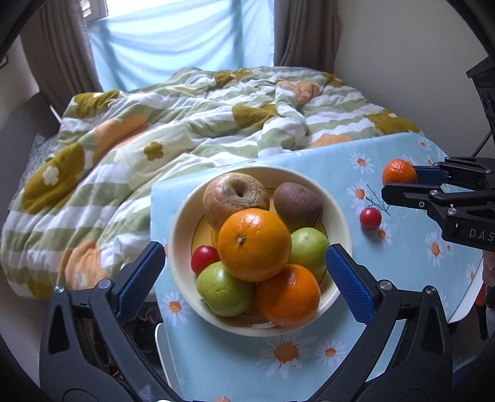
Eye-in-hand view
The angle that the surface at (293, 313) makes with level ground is 34°.
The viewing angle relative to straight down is 33°.
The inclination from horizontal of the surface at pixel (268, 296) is 41°.
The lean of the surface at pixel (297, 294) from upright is 84°.
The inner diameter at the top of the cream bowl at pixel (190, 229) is 18.9 centimetres.
